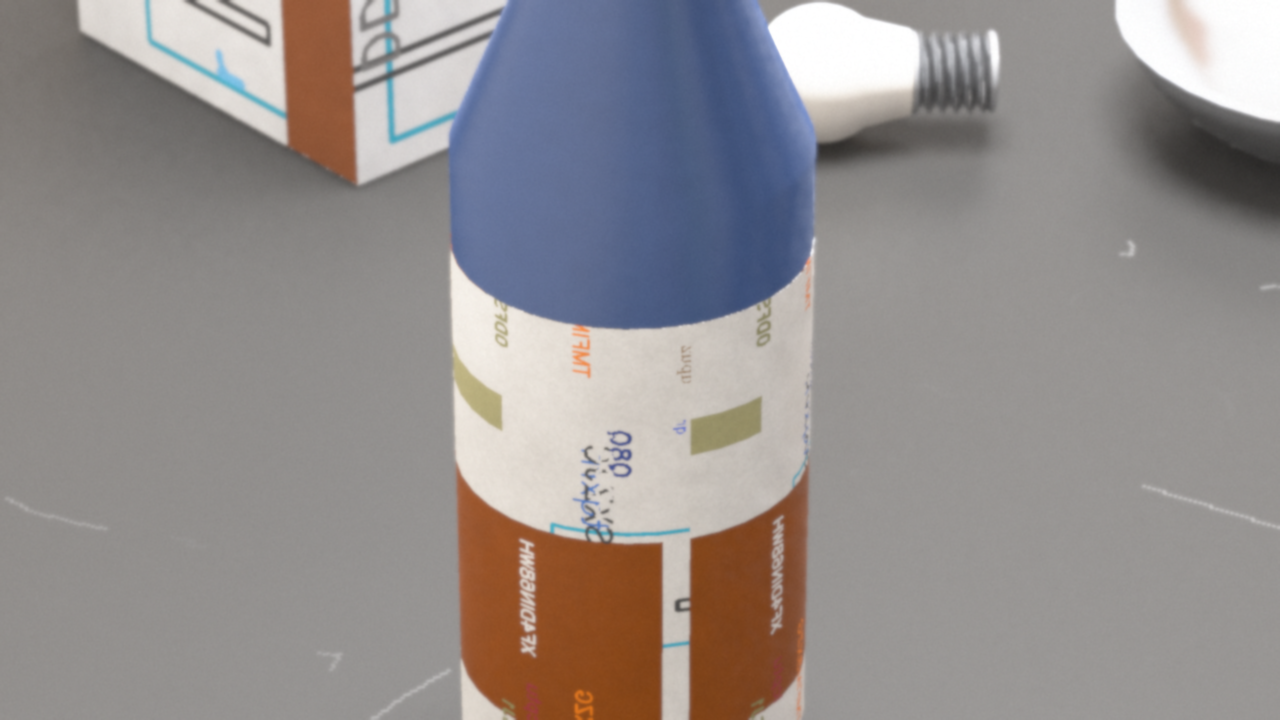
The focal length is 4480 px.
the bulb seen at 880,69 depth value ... 34.6 inches
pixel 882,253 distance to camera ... 33.7 inches
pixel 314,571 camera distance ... 30.0 inches
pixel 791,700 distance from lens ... 27.2 inches
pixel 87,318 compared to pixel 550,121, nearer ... pixel 550,121
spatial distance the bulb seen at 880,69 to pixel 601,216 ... 10.2 inches
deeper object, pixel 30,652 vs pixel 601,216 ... pixel 30,652
